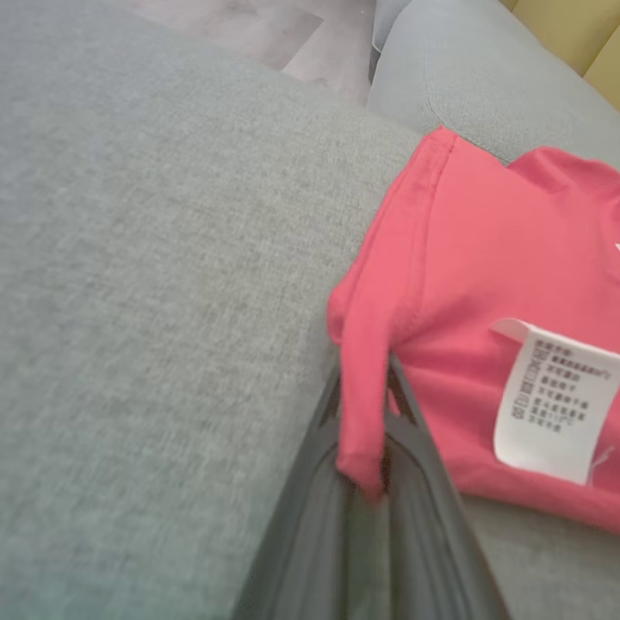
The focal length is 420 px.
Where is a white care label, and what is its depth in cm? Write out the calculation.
Location: (566, 377)
Opposite edges: (520, 468), (565, 337)
Size in pixels = sqrt((565 - 520)^2 + (468 - 337)^2) = 139 px
True size ≈ 3.5 cm
Depth = focal length * true size / size in pixels = 420 * 3.5 / 139 = 10.6 cm
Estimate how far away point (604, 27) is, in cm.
128.2
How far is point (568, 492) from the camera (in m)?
0.104
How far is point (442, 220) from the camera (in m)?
0.167
